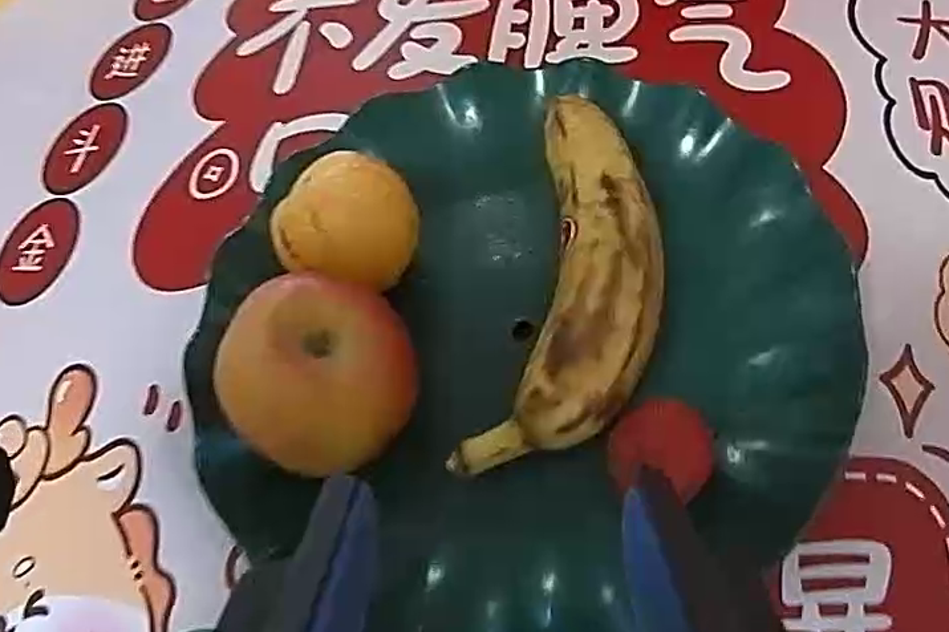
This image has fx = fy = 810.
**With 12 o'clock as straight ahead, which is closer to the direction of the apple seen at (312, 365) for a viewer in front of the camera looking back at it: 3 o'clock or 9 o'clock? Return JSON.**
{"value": "3 o'clock"}

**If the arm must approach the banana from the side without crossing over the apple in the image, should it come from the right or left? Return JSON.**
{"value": "right"}

